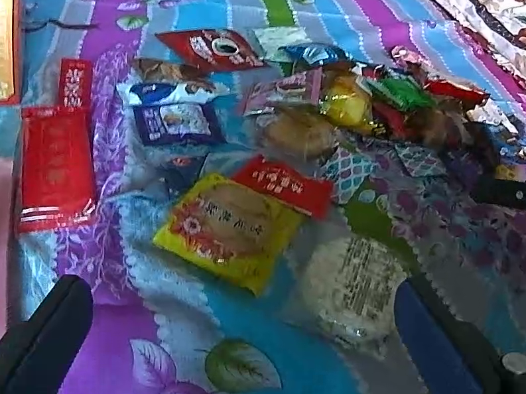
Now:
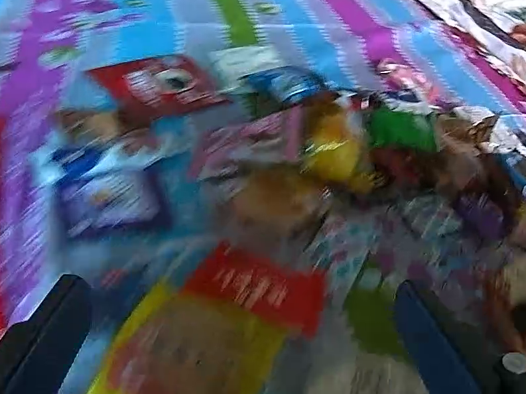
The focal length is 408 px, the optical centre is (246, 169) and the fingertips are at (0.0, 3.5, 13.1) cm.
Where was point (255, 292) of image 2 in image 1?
[280, 184]
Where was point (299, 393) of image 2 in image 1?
[308, 255]
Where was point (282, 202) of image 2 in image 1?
[304, 131]
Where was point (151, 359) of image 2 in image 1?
[204, 218]
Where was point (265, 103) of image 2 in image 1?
[296, 67]
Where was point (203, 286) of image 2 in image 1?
[244, 179]
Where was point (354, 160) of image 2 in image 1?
[361, 109]
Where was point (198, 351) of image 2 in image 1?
[238, 216]
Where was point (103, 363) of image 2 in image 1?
[169, 218]
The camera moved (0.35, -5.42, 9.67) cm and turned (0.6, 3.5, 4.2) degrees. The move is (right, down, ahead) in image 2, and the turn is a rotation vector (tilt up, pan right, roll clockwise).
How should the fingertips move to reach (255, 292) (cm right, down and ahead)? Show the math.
Match in image 1: (280, 184)
Lens distortion: small
Without the rotation = (280, 184) rotated by (-0.6, -3.5, -4.2) degrees = (256, 187)
Disparity in y = 187 - 292 = -105 px
Pixels from centre = 187 - 169 = 18 px
Depth = (focal length * move down - pixels from centre * move ahead) / disparity = (408 * (-5.42) - 18 * 9.67) / (-105) = (-2211.36 - 174.06) / (-105) = -2385.42 / (-105) = 22.7 cm
Right of the camera ~ 0.5 cm
Down from the camera ~ 7.0 cm
Offset = (right, down, depth) - fingertips = (0.5, 7.0, 22.7) - (0.0, 3.5, 13.1) = (0.5, 3.5, 9.6) cm
Would the fingertips close on that exact spot? no
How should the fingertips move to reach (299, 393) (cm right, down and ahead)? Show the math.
Match in image 1: (308, 255)
Lens distortion: too large to triangulate
Estimated depth ~ 18.2 cm
Right of the camera ~ 2.6 cm
Down from the camera ~ 11.2 cm
Offset = (right, down, depth) - fingertips = (2.6, 11.2, 18.2) - (0.0, 3.5, 13.1) = (2.6, 7.7, 5.1) cm
Would the fingertips close on that exact spot? no
